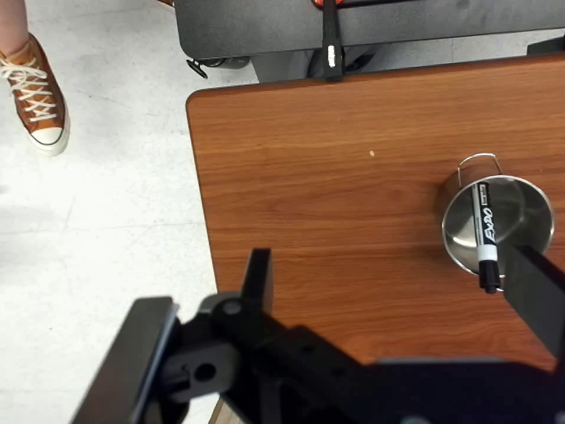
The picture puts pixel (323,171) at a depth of 45.3 centimeters.
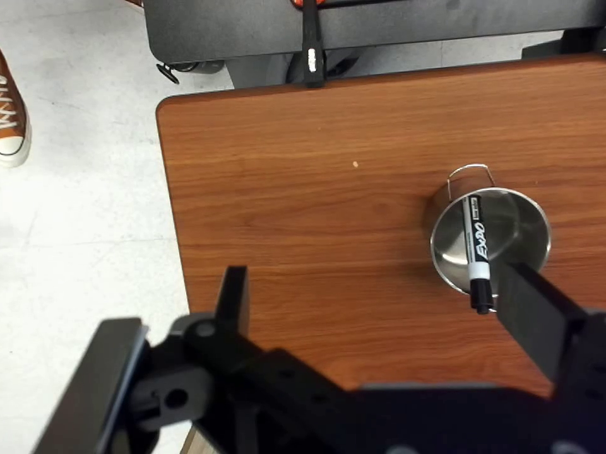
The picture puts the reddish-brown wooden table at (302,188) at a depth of 45.7 centimeters.
